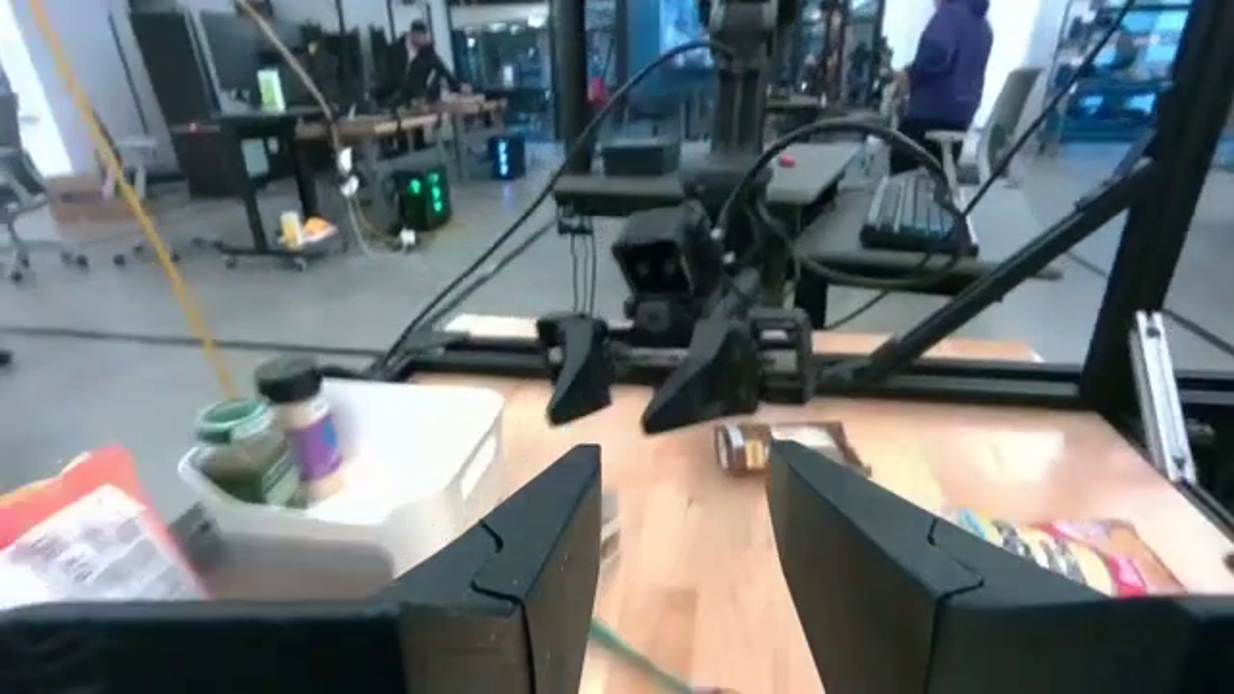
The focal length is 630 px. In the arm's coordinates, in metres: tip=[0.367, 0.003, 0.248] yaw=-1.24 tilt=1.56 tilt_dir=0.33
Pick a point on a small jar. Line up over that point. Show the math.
Small jar: at (290, 376)
Going straight down, the gripper lands: below the image
Offset right in the image ~ -0.258 m
Offset up in the image ~ 0.324 m
Image right, in the arm's axes = (cos(yaw), sin(yaw)) = (cos(-1.24), sin(-1.24)) = (0.325, -0.946)
Image up, in the arm's axes = (-sin(yaw), cos(yaw)) = (0.946, 0.325)
Move = offset right * image right + offset up * image up = -0.258 * (0.325, -0.946) + 0.324 * (0.946, 0.325) = (0.223, 0.349) m
Goal = tip + move = (0.367, 0.003) + (0.223, 0.349) = (0.590, 0.352) m
Distance to move = sqrt(0.223**2 + 0.349**2) = 0.414 m
Lined up already (within 0.02 m)? 0.414 >= 0.02, so no
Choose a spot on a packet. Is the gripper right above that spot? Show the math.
Packet: at (743, 440)
Going straight down, the gripper lands: below the image
Offset right in the image ~ 0.087 m
Offset up in the image ~ 0.371 m
Image right, in the arm's axes = (cos(yaw), sin(yaw)) = (cos(-1.24), sin(-1.24)) = (0.325, -0.946)
Image up, in the arm's axes = (-sin(yaw), cos(yaw)) = (0.946, 0.325)
Move = offset right * image right + offset up * image up = 0.087 * (0.325, -0.946) + 0.371 * (0.946, 0.325) = (0.379, 0.038) m
Goal = tip + move = (0.367, 0.003) + (0.379, 0.038) = (0.746, 0.041) m
Distance to move = sqrt(0.379**2 + 0.038**2) = 0.381 m
Lined up (within 0.02 m)? 0.381 >= 0.02, so no
